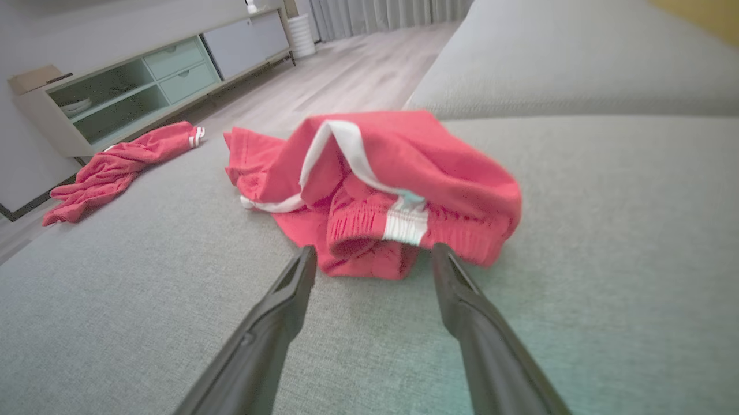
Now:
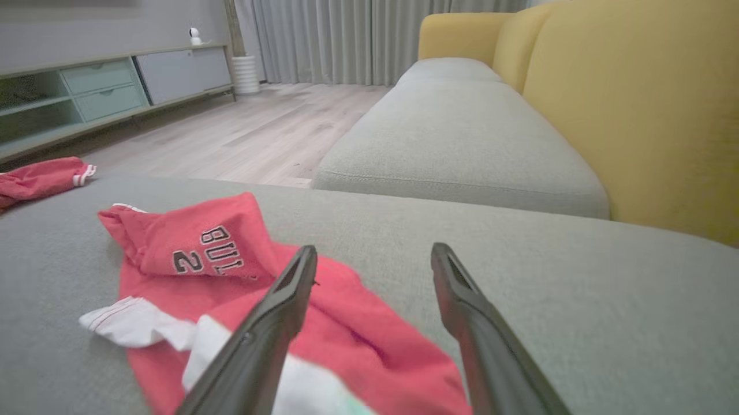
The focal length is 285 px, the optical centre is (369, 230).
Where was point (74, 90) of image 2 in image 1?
[157, 75]
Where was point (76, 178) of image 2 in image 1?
[191, 140]
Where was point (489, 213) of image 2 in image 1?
[659, 118]
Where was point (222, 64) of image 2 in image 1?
[279, 29]
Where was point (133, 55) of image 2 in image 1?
[200, 33]
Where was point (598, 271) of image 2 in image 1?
out of view
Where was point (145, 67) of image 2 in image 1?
[211, 43]
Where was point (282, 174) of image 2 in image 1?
hidden
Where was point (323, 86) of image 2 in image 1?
[379, 34]
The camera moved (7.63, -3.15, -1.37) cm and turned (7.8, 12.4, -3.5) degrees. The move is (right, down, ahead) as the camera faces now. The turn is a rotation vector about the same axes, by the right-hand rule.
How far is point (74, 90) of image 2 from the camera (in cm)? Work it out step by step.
Same point in image 1: (157, 75)
Lens distortion: too large to triangulate
Estimated depth ≈ 150.6 cm
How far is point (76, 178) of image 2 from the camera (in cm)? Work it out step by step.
Same point in image 1: (191, 140)
Lens distortion: too large to triangulate
Estimated depth ≈ 43.4 cm
